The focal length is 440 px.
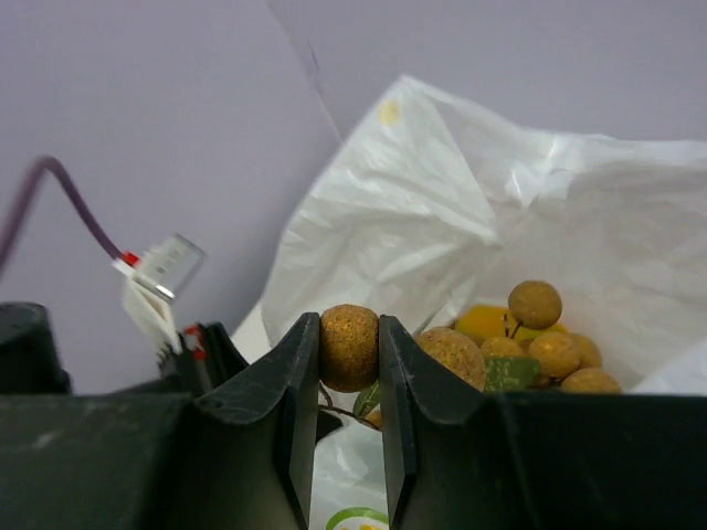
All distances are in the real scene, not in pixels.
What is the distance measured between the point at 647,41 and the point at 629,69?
0.029m

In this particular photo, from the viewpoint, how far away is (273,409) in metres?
0.069

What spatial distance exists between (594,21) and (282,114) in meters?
0.394

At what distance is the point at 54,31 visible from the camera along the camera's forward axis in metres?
0.408

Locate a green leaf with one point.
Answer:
(510, 372)

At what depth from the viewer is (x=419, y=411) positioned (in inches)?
2.69

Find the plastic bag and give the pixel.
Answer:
(464, 211)

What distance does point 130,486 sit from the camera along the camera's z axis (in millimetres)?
32

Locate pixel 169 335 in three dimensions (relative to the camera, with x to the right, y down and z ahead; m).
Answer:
(-0.104, 0.042, 0.251)

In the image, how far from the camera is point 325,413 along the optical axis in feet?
0.995

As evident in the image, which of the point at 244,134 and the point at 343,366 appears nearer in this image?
the point at 343,366

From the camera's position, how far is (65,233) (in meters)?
0.458

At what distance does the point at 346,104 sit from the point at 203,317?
37.1 centimetres

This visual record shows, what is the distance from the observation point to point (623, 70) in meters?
0.378

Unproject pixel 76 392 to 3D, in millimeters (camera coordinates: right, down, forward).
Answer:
(-322, 152, 508)

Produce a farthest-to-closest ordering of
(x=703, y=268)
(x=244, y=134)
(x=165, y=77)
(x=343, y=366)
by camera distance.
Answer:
(x=244, y=134) → (x=165, y=77) → (x=703, y=268) → (x=343, y=366)

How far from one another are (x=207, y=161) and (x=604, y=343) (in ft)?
1.586

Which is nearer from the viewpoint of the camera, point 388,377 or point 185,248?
point 388,377

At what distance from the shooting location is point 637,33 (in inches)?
13.67

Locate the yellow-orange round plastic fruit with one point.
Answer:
(483, 320)
